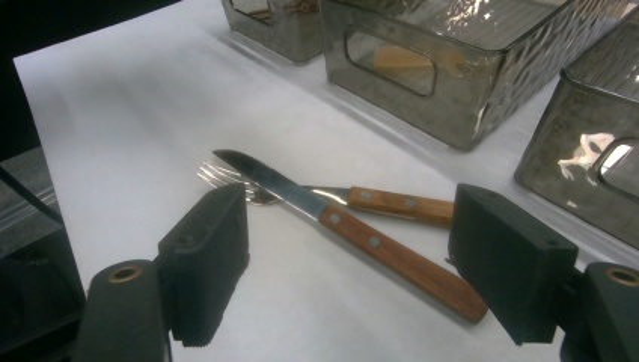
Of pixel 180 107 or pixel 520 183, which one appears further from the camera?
pixel 180 107

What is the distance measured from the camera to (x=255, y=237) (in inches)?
8.05

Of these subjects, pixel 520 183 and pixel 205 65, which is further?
pixel 205 65

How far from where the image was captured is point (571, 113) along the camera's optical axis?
0.157 m

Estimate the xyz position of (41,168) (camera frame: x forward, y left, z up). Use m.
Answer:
(1.327, 1.134, 0.052)

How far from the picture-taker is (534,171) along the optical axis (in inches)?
7.55

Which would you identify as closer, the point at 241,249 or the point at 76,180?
the point at 241,249

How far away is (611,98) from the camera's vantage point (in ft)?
0.464

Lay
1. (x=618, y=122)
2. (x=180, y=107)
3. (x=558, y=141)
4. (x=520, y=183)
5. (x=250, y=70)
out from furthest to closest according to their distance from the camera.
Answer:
(x=250, y=70) > (x=180, y=107) > (x=520, y=183) > (x=558, y=141) > (x=618, y=122)

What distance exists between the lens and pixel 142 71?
0.358m

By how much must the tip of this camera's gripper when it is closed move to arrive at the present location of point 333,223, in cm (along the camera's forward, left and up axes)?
(7.9, 0.0, -1.9)

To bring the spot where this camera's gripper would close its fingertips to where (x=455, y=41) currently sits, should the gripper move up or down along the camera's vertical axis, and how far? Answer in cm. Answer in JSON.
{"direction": "up", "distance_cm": 8.5}

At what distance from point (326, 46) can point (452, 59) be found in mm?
121

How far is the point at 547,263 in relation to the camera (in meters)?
0.065

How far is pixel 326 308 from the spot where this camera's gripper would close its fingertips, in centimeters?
8.5

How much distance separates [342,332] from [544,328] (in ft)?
0.359

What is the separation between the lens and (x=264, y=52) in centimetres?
35.7

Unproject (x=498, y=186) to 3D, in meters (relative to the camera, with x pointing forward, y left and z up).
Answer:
(0.210, -0.115, -0.003)

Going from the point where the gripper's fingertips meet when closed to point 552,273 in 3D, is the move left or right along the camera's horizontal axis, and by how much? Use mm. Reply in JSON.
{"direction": "right", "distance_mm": 39}

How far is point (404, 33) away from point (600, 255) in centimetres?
16.7

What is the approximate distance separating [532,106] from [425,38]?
0.121 meters

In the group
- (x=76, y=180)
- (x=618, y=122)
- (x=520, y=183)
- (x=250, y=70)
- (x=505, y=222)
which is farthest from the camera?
(x=250, y=70)

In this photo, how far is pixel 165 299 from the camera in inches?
2.60

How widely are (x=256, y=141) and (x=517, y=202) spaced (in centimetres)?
18.9

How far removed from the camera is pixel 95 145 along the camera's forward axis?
283 mm

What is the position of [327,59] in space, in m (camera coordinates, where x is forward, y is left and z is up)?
(0.288, -0.008, 0.107)

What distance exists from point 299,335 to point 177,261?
0.119m
